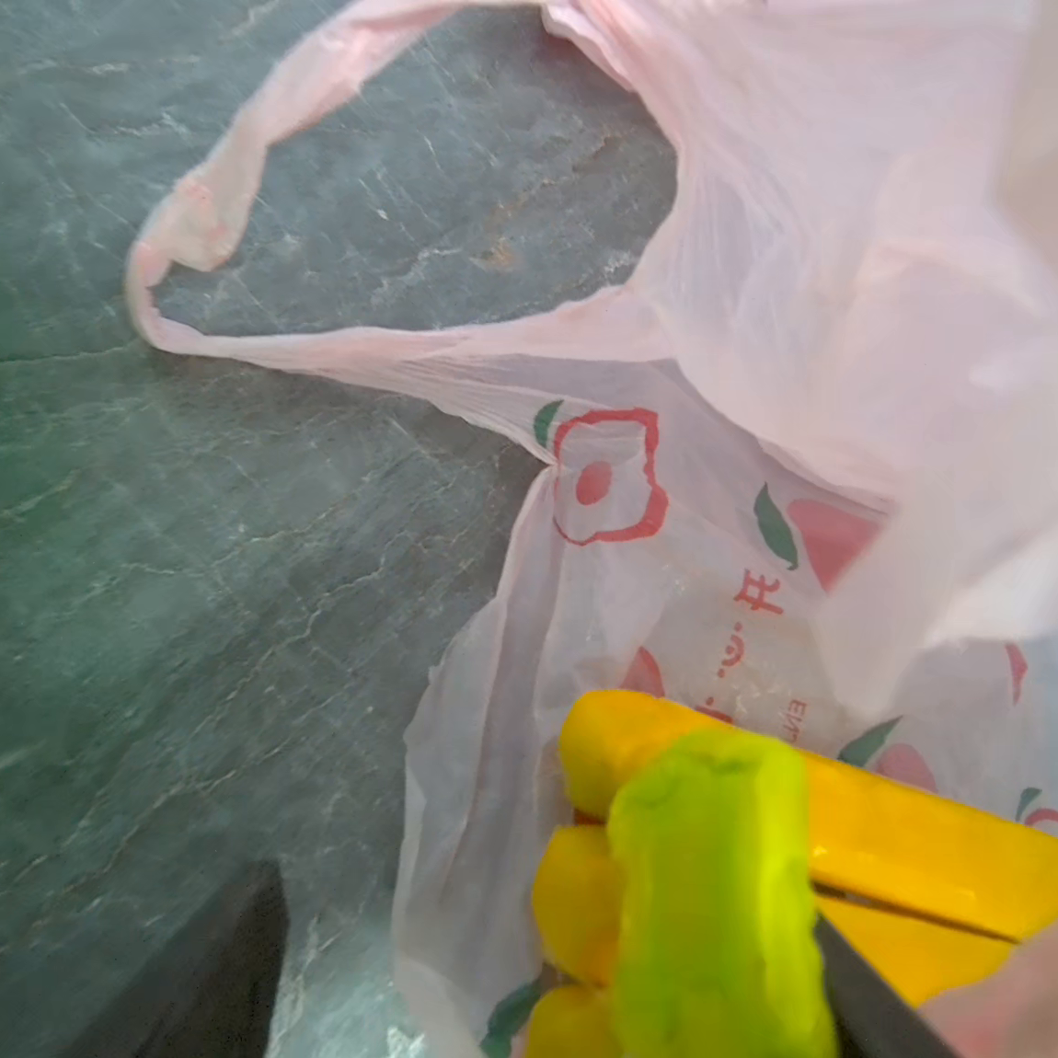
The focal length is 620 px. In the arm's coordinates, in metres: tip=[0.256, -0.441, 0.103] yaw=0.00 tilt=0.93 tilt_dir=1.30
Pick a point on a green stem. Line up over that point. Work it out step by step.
Green stem: at (709, 881)
Going straight down, the gripper lands at: (388, 869)
Offset right in the picture ≈ 0.014 m
Offset up in the picture ≈ 0.003 m
Picture right, in the arm's axes = (cos(yaw), sin(yaw)) = (cos(0.00), sin(0.00)) = (1.000, 0.000)
Picture up, in the arm's axes = (-sin(yaw), cos(yaw)) = (0.000, 1.000)
Move = offset right · picture right + offset up · picture up = 0.014 · (1.000, 0.000) + 0.003 · (0.000, 1.000) = (0.014, 0.003) m
Target = tip + move = (0.256, -0.441) + (0.014, 0.003) = (0.270, -0.438) m
Distance to move = √(0.014² + 0.003²) = 0.014 m
Lined up before the move (within 0.02 m)? 0.014 < 0.02, so yes
